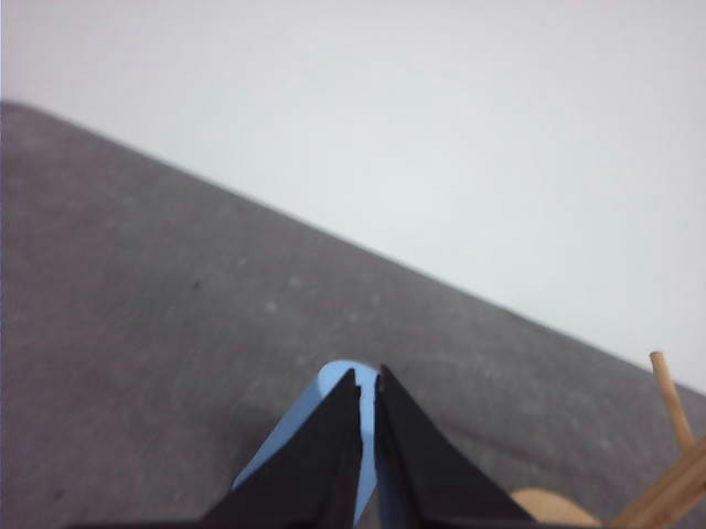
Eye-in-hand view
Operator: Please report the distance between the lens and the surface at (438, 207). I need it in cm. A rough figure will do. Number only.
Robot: 76
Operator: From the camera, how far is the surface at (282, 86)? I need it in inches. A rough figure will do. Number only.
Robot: 27
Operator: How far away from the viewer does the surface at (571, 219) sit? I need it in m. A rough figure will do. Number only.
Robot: 0.77
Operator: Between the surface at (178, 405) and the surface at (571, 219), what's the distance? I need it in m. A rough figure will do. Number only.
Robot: 0.63
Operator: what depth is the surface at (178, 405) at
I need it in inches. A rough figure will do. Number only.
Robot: 14
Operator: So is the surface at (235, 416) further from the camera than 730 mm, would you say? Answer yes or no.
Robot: No.
